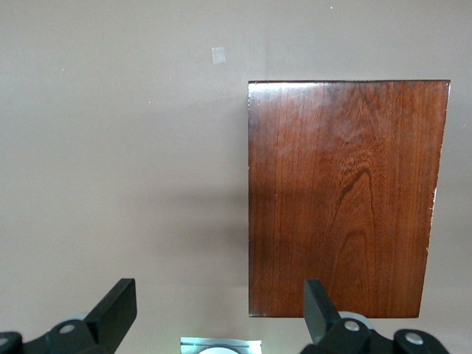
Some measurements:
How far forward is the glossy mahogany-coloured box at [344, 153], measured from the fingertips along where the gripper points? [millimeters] About 223 millimeters along the axis.
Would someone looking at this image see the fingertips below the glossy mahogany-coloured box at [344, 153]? Yes.
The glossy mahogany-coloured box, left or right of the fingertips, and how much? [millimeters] Approximately 151 millimeters to the right.
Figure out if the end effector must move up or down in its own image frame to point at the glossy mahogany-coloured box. Up.
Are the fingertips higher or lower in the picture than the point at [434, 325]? The fingertips are higher in the picture.
